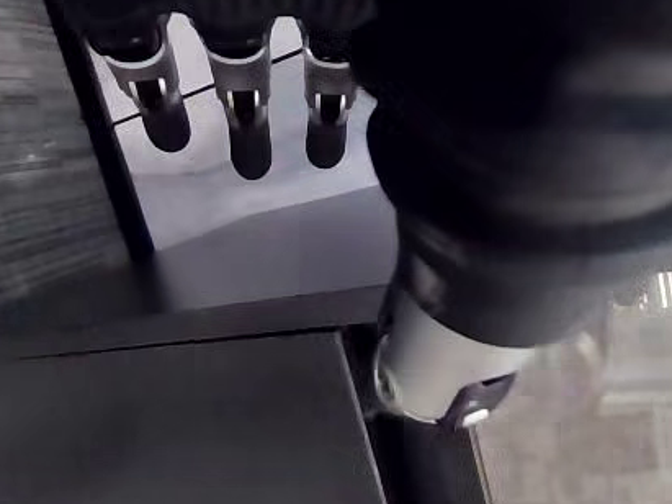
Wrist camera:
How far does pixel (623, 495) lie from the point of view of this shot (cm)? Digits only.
19.1
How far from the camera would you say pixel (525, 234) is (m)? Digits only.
0.064
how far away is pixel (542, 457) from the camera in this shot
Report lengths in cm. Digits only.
19.3
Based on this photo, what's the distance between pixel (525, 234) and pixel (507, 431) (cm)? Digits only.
15.4
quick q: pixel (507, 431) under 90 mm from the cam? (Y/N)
N.
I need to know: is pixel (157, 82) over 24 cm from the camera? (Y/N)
N.
